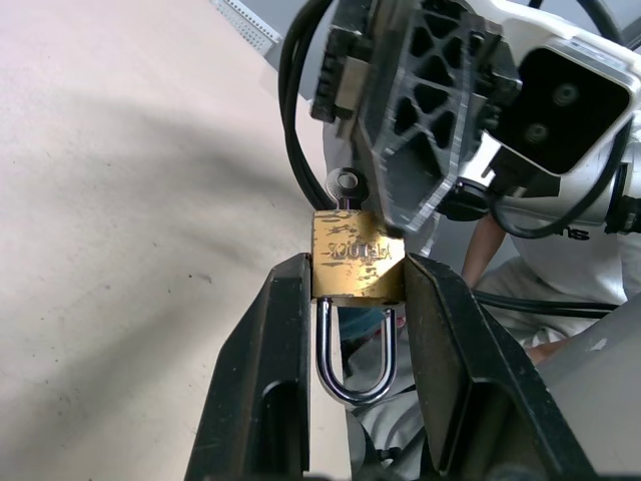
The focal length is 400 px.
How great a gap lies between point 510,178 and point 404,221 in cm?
10.1

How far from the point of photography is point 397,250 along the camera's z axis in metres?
0.098

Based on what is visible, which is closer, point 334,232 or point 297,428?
point 297,428

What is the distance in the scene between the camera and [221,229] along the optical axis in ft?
0.838

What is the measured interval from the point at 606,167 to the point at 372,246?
0.146 meters

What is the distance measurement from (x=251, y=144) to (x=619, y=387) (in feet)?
1.081

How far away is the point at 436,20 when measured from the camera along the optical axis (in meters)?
0.099

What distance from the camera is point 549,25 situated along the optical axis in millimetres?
130

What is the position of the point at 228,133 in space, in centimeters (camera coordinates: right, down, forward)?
(-8.1, -9.7, 35.1)

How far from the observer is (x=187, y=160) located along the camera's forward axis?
0.904 feet

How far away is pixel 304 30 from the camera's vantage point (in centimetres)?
14.3

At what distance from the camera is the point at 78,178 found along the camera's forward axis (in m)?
0.192

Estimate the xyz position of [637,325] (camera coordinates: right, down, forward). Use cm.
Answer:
(19.8, 5.2, 24.4)

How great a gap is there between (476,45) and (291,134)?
9.4 cm

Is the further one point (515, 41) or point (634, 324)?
point (634, 324)

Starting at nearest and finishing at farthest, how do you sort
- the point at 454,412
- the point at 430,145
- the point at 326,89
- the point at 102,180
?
1. the point at 454,412
2. the point at 430,145
3. the point at 326,89
4. the point at 102,180

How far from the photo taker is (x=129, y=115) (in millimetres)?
257

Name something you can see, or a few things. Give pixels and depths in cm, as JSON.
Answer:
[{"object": "key", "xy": [348, 185], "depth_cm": 10.6}, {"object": "brass padlock", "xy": [356, 268], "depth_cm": 9.6}]
